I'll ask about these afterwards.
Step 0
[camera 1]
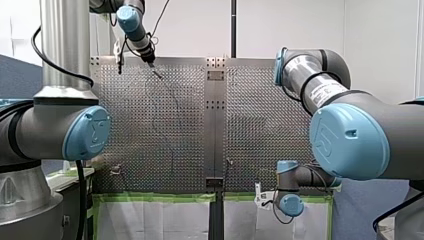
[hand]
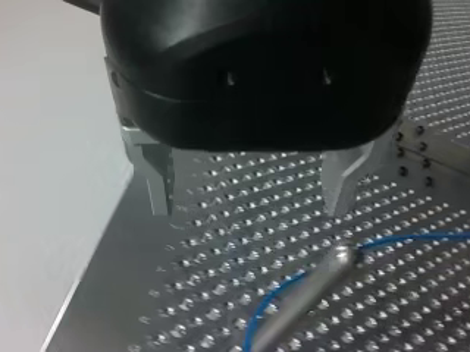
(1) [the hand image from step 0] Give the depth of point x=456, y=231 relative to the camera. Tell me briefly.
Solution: Maybe 17.9 in.
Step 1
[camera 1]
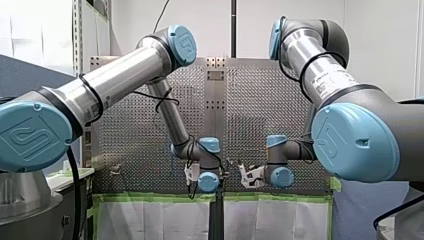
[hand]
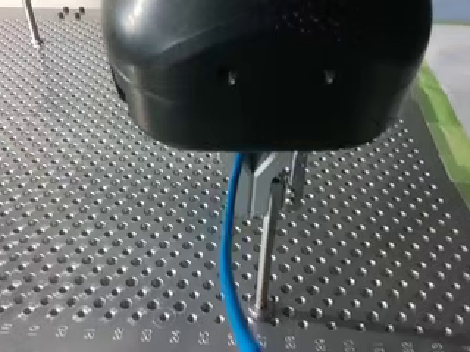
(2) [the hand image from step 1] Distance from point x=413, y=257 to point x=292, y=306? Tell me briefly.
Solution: Estimated: 4.6 in.
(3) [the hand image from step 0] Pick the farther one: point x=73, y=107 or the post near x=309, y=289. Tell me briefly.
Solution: Looks like point x=73, y=107.
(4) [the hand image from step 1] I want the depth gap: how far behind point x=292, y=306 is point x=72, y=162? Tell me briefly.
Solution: It's 5.2 in deeper.
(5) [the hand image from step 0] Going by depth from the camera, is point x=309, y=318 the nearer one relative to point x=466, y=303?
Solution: yes
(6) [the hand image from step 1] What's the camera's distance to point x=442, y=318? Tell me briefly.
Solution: About 12.9 in.
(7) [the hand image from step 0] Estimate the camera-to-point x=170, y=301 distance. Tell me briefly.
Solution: 11.9 in.
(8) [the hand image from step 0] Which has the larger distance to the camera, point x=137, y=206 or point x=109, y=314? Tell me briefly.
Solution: Point x=137, y=206.
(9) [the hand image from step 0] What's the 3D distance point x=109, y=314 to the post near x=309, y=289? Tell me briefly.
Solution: Straight line: 6.0 in.
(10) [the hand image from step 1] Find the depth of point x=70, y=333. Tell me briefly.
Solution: Roughly 12.0 in from the viewpoint.
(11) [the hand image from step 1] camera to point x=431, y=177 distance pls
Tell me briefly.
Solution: The depth is 18.1 in.
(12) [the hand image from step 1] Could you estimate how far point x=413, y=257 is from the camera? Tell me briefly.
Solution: Roughly 14.7 in from the viewpoint.
